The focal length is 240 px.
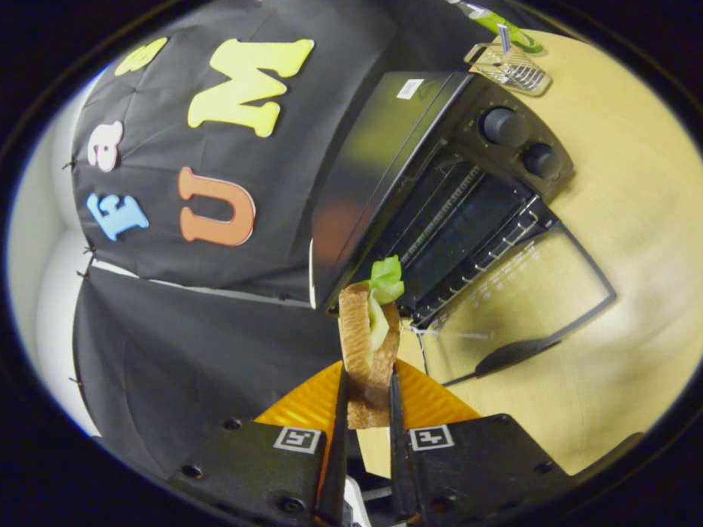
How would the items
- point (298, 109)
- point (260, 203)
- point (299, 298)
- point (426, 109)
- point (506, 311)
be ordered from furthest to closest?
point (299, 298) → point (260, 203) → point (298, 109) → point (506, 311) → point (426, 109)

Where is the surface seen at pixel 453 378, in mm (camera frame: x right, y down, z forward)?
(152, 202, 305)

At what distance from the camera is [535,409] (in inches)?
6.28

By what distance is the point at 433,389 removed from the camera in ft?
0.310

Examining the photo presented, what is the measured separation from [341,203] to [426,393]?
0.860 ft

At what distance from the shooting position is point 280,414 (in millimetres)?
77

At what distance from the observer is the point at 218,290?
96.7 cm

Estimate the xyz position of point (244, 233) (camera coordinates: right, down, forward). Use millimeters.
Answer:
(-370, -117, 771)

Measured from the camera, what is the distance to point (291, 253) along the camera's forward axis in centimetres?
84.6

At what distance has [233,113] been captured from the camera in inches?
18.73

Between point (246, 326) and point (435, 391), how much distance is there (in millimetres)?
1021

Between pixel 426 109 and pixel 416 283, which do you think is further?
pixel 416 283

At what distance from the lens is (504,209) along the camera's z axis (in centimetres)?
25.0

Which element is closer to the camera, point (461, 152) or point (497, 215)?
point (461, 152)

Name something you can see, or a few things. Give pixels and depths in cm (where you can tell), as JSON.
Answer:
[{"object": "sandwich", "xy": [369, 346], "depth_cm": 12.4}, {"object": "table", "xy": [632, 217]}, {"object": "small square marker tag", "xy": [297, 440], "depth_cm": 5.6}]

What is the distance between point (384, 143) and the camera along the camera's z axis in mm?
209

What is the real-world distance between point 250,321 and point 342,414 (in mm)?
1015

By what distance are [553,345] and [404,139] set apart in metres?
0.288
